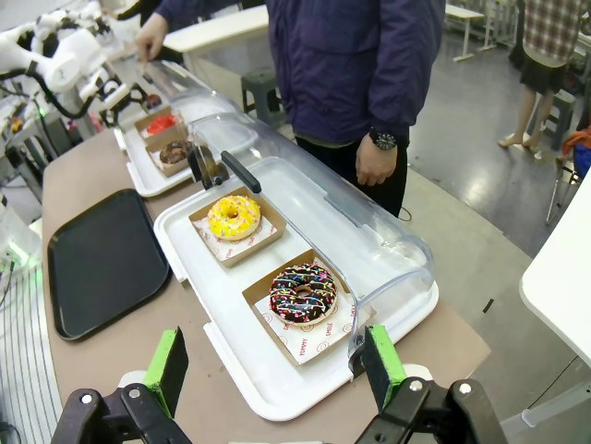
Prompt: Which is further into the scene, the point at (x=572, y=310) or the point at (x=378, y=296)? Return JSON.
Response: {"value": "point at (x=572, y=310)"}

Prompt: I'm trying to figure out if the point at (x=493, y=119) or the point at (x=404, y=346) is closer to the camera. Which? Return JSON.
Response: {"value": "point at (x=404, y=346)"}

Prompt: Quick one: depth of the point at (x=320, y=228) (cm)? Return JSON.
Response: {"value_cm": 35.6}

